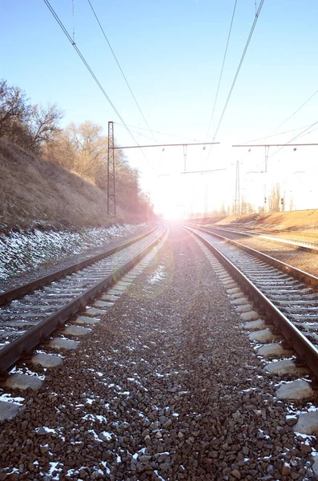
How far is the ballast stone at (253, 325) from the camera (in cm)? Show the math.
Edge pixels: (243, 327), (264, 323)
Physical size ≈ 33.1 cm
Size in pixels = √((264 − 243)² + (327 − 323)²) = 21 px
Focal length ≈ 300 px
Distance = focal length × physical size ÷ size in pixels = 300 × 33.1 ÷ 21 = 472.9 cm
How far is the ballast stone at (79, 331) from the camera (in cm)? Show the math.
Edge pixels: (64, 328), (90, 332)
Physical size ≈ 36.0 cm
Size in pixels = √((90 − 64)² + (332 − 328)²) = 26 px
Distance = focal length × physical size ÷ size in pixels = 300 × 36.0 ÷ 26 = 415.4 cm
